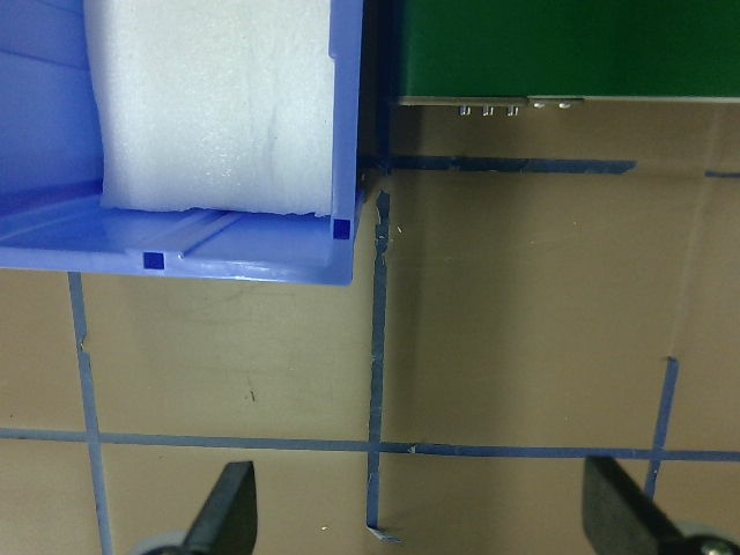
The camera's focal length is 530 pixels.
Q1. Now find how far the surface at (318, 142) is from the surface at (664, 64). Use centimetres.
A1. 21.6

Q2. Now find how far the surface at (150, 76) is from the surface at (301, 45). Use centimetres.
A2. 10.4

Q3. Now find how far the surface at (676, 74) is from the surface at (612, 500). Use centimetres.
A3. 27.4

Q4. If I'm looking through this camera, how far away is the surface at (301, 45) (centimetres)?
A4. 35.2

Q5. Depth to the surface at (676, 74), please. Use centimetres.
A5. 30.7

Q6. What depth would a depth sensor at the camera report for the surface at (661, 382) (centimetres)?
A6. 43.4

